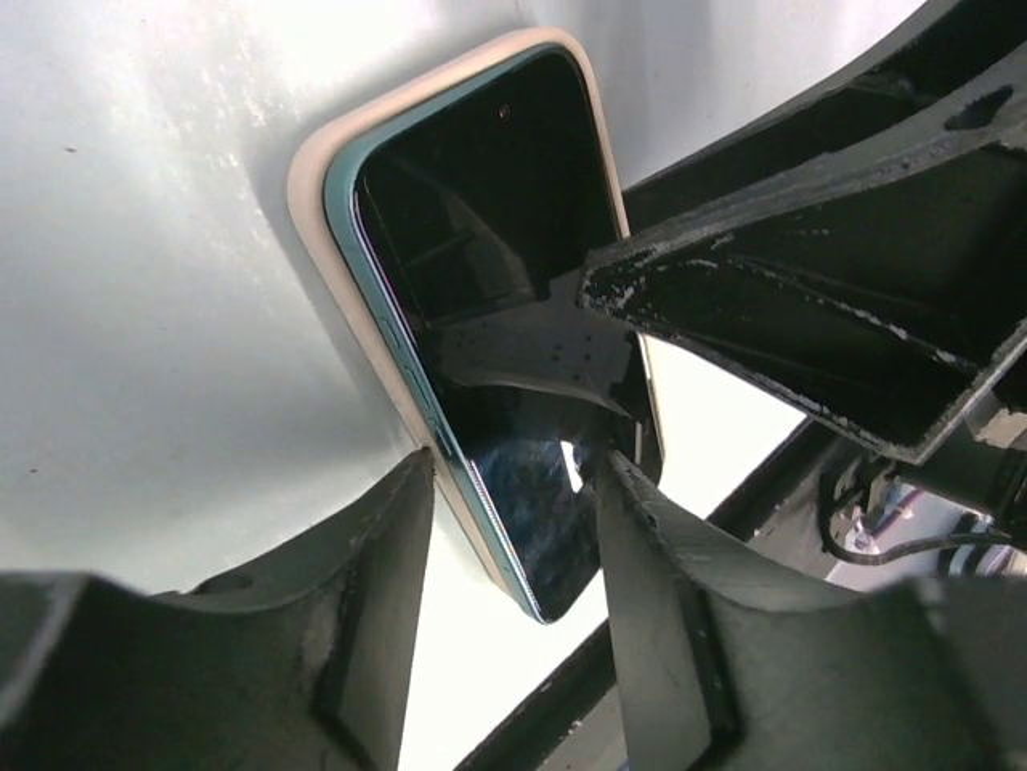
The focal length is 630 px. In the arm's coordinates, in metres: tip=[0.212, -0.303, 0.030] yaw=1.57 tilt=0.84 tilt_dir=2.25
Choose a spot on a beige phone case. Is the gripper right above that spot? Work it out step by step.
Beige phone case: at (312, 161)
Where the gripper would land: (492, 454)
Offset right in the picture ≈ -0.033 m
Offset up in the picture ≈ 0.069 m
Picture right, in the arm's axes = (cos(yaw), sin(yaw)) = (cos(1.57), sin(1.57)) = (0.001, 1.000)
Picture up, in the arm's axes = (-sin(yaw), cos(yaw)) = (-1.000, 0.001)
Move = offset right × picture right + offset up × picture up = -0.033 × (0.001, 1.000) + 0.069 × (-1.000, 0.001) = (-0.069, -0.033) m
Goal = tip + move = (0.212, -0.303) + (-0.069, -0.033) = (0.143, -0.336) m
Distance to move = √((-0.069)² + (-0.033)²) = 0.076 m
Lined up (within 0.02 m)? 0.076 ≥ 0.02, so no
